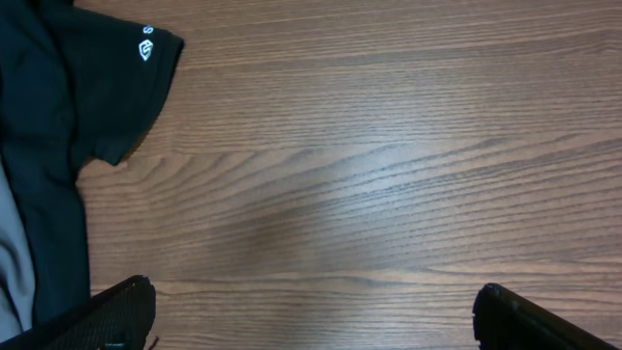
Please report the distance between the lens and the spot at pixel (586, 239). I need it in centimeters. roughly 31.2 centimeters
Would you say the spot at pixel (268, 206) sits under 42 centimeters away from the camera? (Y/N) Y
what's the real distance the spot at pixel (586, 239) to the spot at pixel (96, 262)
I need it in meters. roughly 0.475 meters
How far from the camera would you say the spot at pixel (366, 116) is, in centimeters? roughly 33.5 centimeters
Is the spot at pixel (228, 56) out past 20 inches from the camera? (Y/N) N
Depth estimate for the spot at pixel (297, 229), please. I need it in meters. roughly 0.328 meters
